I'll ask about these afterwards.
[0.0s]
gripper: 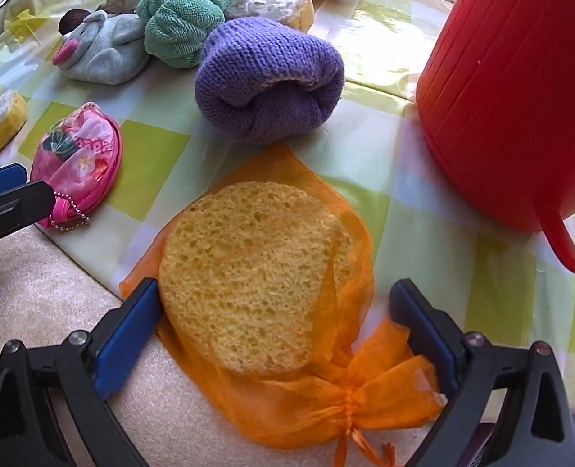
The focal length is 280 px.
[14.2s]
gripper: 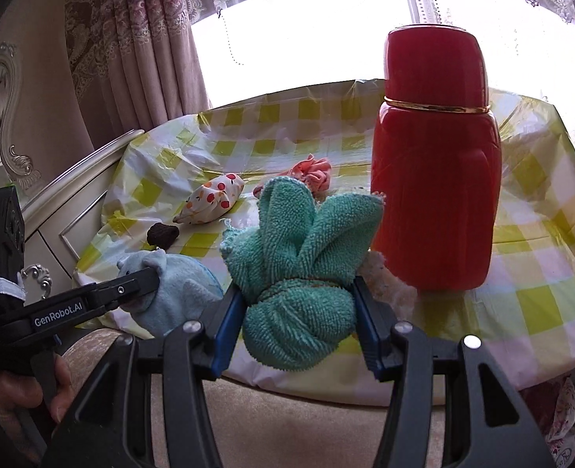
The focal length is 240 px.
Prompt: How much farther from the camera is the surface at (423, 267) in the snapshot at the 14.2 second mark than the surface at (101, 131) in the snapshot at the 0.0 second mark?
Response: 0.060 meters

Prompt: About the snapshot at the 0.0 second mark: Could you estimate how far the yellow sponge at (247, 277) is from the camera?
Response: ~0.102 meters

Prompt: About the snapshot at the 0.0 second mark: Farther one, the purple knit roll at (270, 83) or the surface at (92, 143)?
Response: the surface at (92, 143)

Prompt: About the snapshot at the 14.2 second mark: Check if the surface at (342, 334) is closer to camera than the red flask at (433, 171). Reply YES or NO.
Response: YES

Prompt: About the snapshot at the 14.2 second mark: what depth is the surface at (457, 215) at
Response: ~0.133 meters

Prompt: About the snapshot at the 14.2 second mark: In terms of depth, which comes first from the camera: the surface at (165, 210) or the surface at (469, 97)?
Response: the surface at (469, 97)

